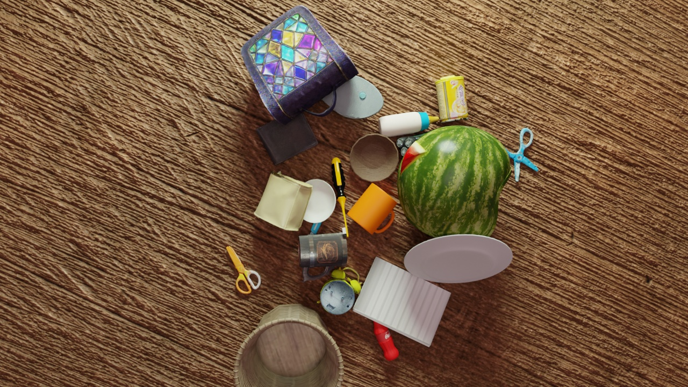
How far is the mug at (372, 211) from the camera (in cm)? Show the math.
Edges: (389, 194), (362, 227)
Actual size ≈ 10.1 cm
Apparent size = sqrt((389 - 362)^2 + (227 - 194)^2) = 43 px
Focal length ≈ 490 px
Distance from the camera = focal length * actual size / apparent size = 490 * 10.1 / 43 = 115.1 cm
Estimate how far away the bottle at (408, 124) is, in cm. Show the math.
Edges: (378, 128), (439, 118)
Actual size ≈ 14.7 cm
Apparent size = sqrt((439 - 378)^2 + (128 - 118)^2) = 62 px
Distance from the camera = focal length * actual size / apparent size = 490 * 14.7 / 62 = 116.2 cm
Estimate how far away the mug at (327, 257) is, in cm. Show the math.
Edges: (299, 256), (347, 256)
Actual size ≈ 11.4 cm
Apparent size = 347 - 299 = 48 px
Distance from the camera = focal length * actual size / apparent size = 490 * 11.4 / 48 = 116.4 cm
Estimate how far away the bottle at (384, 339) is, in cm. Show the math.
Edges: (374, 321), (391, 360)
Actual size ≈ 10.4 cm
Apparent size = sqrt((391 - 374)^2 + (360 - 321)^2) = 43 px
Distance from the camera = focal length * actual size / apparent size = 490 * 10.4 / 43 = 118.5 cm
